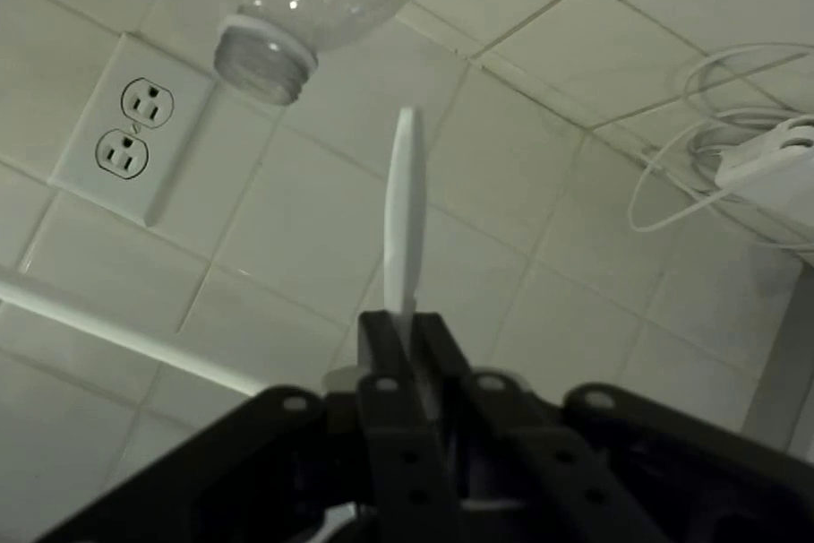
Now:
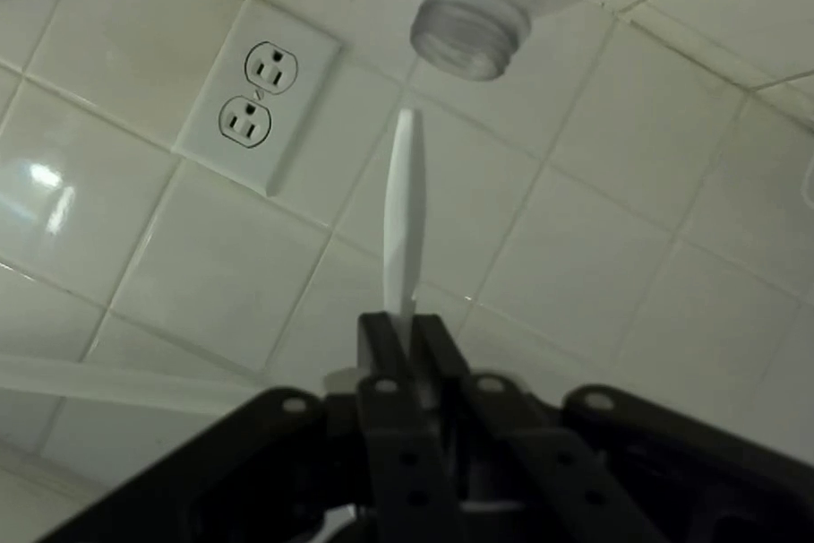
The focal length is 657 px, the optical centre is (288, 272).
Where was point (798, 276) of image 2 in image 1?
[638, 295]
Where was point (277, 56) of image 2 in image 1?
[153, 92]
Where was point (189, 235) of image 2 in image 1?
[67, 265]
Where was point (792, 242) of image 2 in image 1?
[631, 264]
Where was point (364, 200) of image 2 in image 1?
[241, 229]
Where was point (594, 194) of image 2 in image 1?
[456, 223]
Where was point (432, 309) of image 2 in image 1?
[311, 334]
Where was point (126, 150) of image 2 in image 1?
[1, 181]
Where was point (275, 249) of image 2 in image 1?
[155, 278]
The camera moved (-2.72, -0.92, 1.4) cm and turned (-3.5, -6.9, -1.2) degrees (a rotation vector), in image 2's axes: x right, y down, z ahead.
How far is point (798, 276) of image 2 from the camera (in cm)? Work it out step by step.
In image 1: (638, 295)
Lens distortion: small
With the camera's turn undone = (638, 295) rotated by (3.5, 6.9, 1.2) degrees = (747, 264)
Shift in x = 747 - 798 = -51 px
Pixels from centre = 747 - 288 = 459 px
Depth = (focal length * move right - pixels from centre * move ahead) / shift = (657 * (-2.72) - 459 * 1.4) / (-51) = (-1787.04 - 642.6) / (-51) = -2429.64 / (-51) = 47.6 cm
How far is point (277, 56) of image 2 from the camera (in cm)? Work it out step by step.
In image 1: (153, 92)
Lens distortion: small
With the camera's turn undone = (153, 92) rotated by (3.5, 6.9, 1.2) degrees = (236, 50)
Shift in x = 236 - 277 = -41 px
Pixels from centre = 236 - 288 = -52 px
Depth = (focal length * move right - pixels from centre * move ahead) / shift = (657 * (-2.72) - (-52) * 1.4) / (-41) = (-1787.04 - (-72.8)) / (-41) = -1714.24 / (-41) = 41.8 cm
